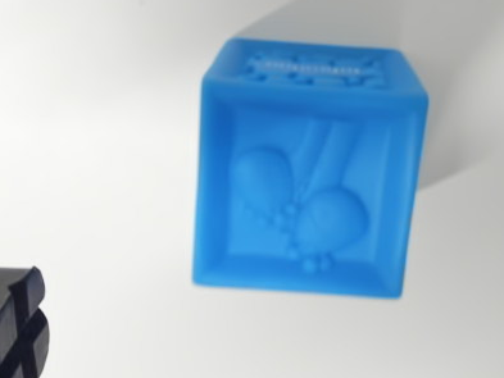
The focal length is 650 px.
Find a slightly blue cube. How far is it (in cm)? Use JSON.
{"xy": [313, 127], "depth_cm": 15.4}
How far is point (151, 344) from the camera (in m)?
0.226
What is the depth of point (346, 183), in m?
0.158
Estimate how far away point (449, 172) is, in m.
0.207
